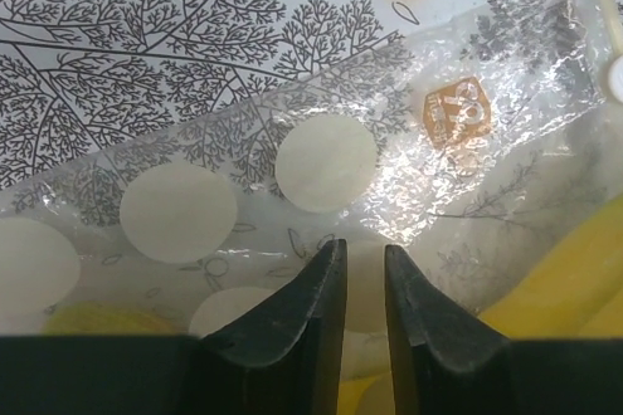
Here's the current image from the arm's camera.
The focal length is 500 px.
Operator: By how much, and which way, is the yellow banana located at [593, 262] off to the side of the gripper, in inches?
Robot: 2.6 in to the right
